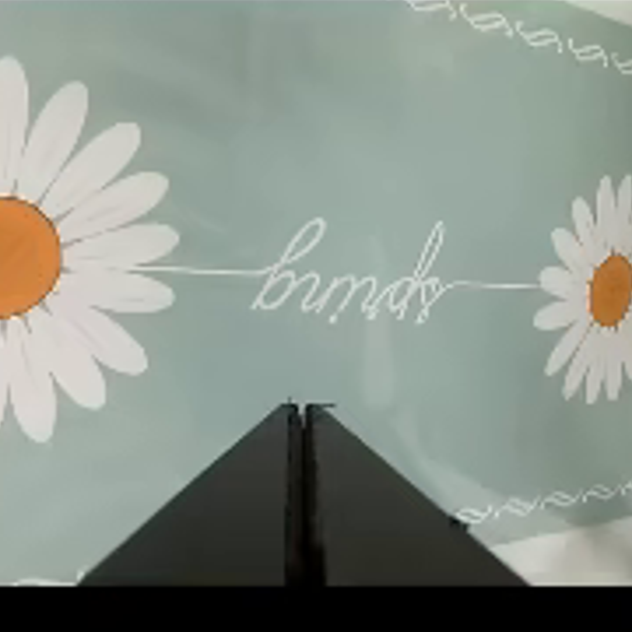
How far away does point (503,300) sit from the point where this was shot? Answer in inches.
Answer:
15.3
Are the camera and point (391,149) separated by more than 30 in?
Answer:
no
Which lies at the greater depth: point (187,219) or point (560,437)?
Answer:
point (560,437)
